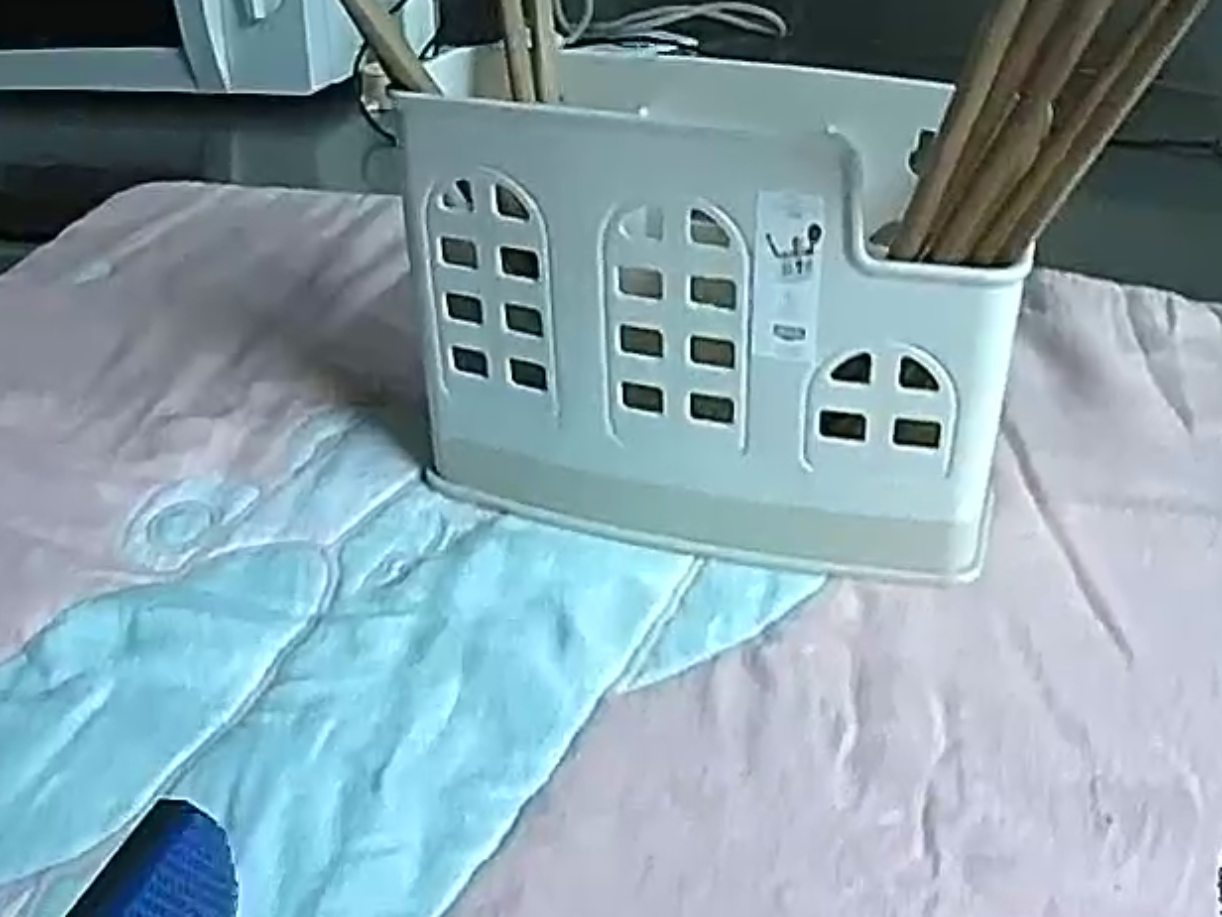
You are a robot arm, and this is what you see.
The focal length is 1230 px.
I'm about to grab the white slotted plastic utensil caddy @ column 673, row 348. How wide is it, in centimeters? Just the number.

18.6

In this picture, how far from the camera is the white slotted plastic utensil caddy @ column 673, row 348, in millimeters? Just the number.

361

